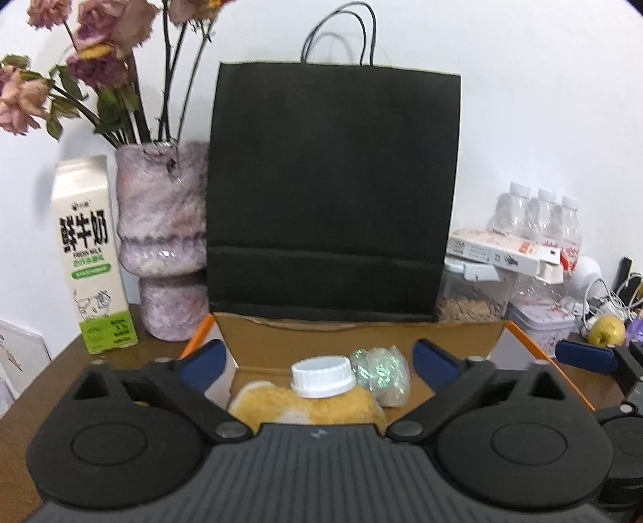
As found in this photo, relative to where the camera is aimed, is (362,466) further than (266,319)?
No

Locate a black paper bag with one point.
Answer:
(334, 193)

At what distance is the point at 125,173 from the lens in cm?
25.7

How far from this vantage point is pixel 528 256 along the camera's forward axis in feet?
0.882

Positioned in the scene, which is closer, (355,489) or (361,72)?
(355,489)

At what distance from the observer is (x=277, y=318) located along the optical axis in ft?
1.035

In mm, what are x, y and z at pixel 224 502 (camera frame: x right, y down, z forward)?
(-16, 39, 37)

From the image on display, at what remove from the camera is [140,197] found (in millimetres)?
265

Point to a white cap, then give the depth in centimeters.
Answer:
[324, 376], 11.7 centimeters

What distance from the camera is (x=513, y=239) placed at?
0.335 m

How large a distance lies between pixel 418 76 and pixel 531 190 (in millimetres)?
289

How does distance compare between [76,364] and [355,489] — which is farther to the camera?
[76,364]

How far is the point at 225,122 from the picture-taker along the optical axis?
263 mm

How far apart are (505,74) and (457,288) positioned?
341 mm

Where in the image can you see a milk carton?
(95, 258)

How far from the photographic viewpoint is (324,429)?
60 mm

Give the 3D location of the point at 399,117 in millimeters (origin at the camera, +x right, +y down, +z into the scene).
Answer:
(76, -144, 256)

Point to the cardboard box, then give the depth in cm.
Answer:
(322, 342), 29.1 cm

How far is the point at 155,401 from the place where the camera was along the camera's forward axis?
0.250ft

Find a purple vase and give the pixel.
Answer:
(161, 241)

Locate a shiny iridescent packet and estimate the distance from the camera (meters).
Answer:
[380, 374], 0.248 meters

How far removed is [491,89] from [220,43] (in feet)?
1.302

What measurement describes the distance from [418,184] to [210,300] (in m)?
0.253
